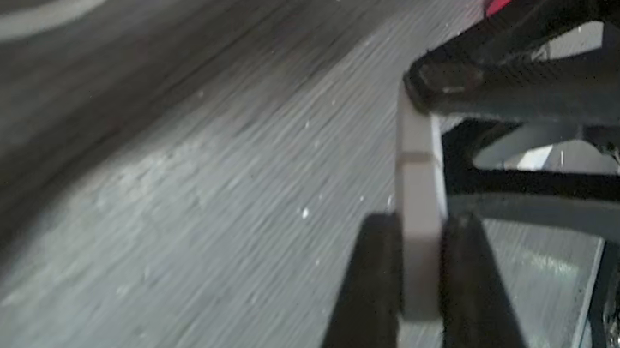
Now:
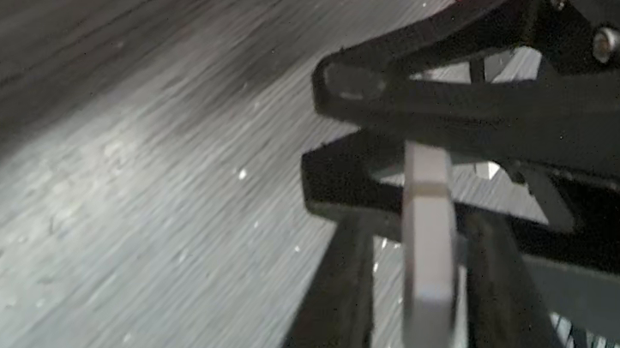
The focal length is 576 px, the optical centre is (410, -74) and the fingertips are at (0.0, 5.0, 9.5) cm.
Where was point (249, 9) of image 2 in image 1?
[308, 50]
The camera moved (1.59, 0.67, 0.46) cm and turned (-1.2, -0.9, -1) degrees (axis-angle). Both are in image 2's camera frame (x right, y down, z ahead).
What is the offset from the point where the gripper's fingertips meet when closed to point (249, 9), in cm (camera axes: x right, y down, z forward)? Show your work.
In image 1: (308, 50)
Lens distortion: small
Corrected for the turn = (308, 50) rotated by (1.2, 0.9, 1) degrees = (316, 35)
Disparity in x = 316 - 249 = 67 px
Pixels from centre = 316 - 410 = -94 px
Depth = (focal length * move right - pixels from centre * move ahead) / disparity = (576 * 1.59 - (-94) * 0.46) / 67 = (915.84 - (-43.24)) / 67 = 959.08 / 67 = 14.3 cm
Right of the camera ~ -4.0 cm
Down from the camera ~ 1.9 cm
Offset = (right, down, depth) - fingertips = (-4.0, 1.9, 14.3) - (0.0, 5.0, 9.5) = (-4.0, -3.1, 4.8) cm
Between the fingers? no
